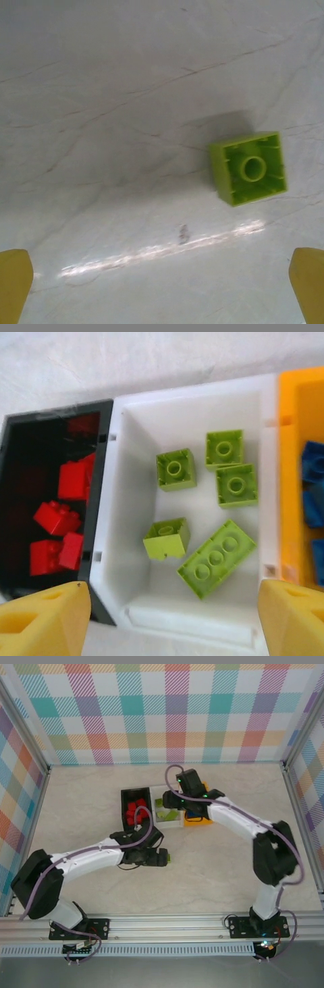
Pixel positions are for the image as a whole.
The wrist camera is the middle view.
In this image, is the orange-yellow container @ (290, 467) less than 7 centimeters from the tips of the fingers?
no
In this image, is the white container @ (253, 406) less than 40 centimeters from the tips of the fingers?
yes
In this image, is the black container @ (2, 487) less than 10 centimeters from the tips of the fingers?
no
